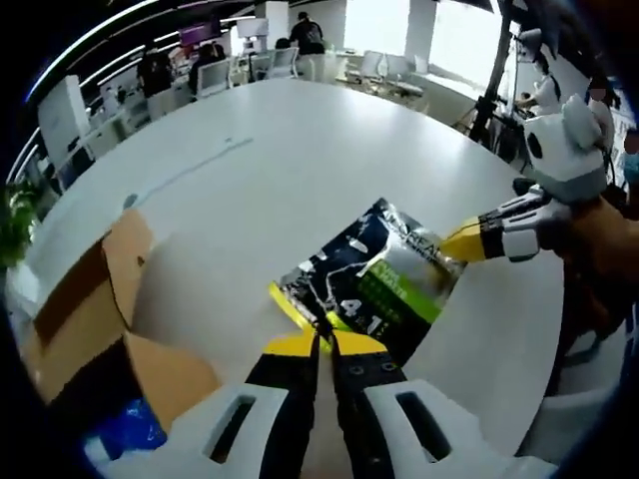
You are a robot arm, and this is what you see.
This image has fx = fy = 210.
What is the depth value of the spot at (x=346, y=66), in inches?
around 120.7 in
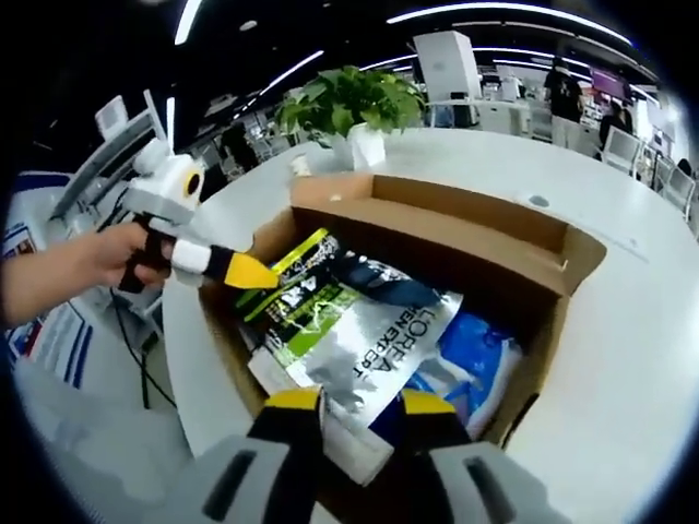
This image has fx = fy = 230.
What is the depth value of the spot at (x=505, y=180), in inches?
around 14.3 in
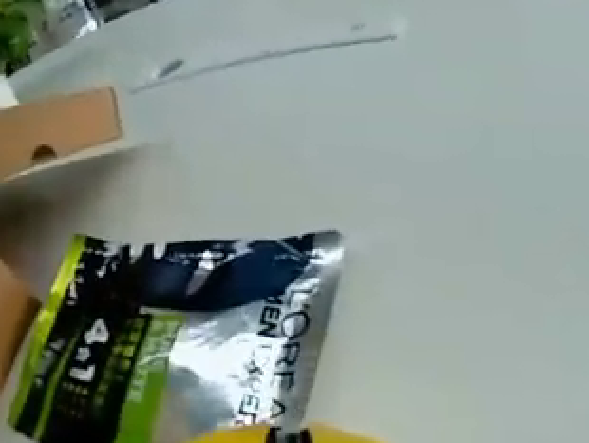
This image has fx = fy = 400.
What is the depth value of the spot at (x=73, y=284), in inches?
around 7.8 in
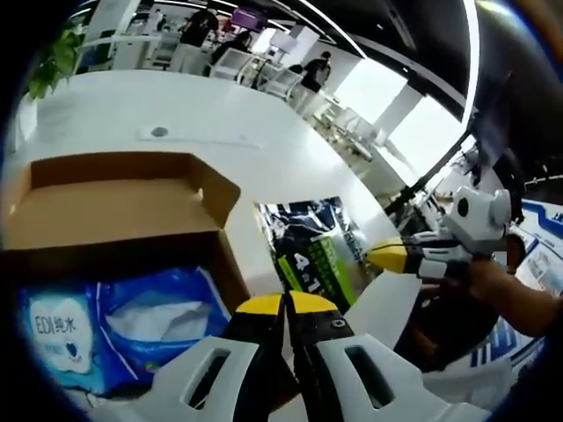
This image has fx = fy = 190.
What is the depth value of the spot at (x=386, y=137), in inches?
around 156.4 in
